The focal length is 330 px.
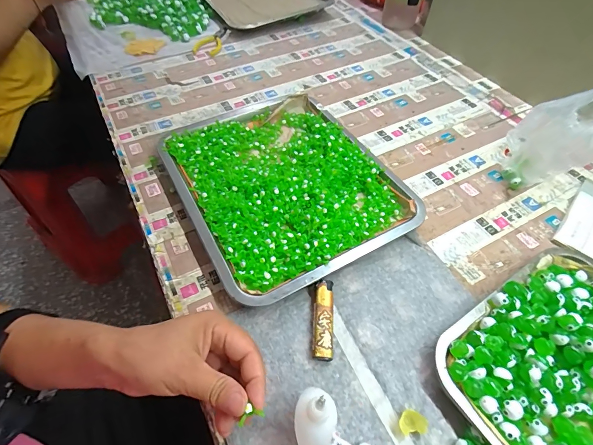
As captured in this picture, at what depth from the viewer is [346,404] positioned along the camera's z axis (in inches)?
11.49

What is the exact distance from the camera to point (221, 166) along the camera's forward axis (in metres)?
0.45

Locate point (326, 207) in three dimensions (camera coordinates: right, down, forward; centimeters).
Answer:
(3.6, -1.8, 39.5)

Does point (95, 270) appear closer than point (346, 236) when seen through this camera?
No

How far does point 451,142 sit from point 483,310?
0.29m

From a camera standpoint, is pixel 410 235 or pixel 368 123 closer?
pixel 410 235

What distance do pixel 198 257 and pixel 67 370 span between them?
0.520 ft

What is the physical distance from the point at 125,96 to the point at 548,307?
0.69 meters

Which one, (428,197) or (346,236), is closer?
(346,236)

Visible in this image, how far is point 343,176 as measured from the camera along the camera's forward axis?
0.43m

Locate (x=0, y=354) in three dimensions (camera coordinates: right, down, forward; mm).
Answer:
(-247, 110, 274)

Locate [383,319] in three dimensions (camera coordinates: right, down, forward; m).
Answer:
(0.090, 0.100, 0.339)

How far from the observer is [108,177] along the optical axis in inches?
49.24

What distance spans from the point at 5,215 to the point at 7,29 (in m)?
0.84

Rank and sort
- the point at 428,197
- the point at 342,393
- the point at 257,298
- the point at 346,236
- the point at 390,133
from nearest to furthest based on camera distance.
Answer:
the point at 342,393 → the point at 257,298 → the point at 346,236 → the point at 428,197 → the point at 390,133

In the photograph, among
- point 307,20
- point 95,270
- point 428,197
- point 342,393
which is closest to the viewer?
point 342,393

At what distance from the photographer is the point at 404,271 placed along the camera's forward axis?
373 millimetres

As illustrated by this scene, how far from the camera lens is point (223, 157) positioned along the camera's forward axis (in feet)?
1.53

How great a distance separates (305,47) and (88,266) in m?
1.04

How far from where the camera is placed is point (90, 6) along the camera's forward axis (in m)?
0.82

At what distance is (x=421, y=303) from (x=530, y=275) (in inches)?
4.74

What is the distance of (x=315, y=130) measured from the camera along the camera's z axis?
493 millimetres

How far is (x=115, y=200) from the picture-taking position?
4.689 feet
